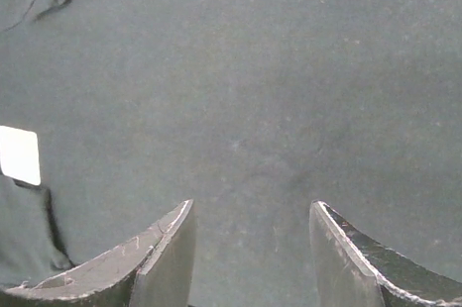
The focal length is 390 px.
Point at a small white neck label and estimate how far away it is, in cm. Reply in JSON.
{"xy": [17, 143], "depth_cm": 35.8}
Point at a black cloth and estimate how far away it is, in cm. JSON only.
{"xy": [385, 85], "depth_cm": 21.9}
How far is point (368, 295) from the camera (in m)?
0.07
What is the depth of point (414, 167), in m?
0.22
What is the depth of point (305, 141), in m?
0.25
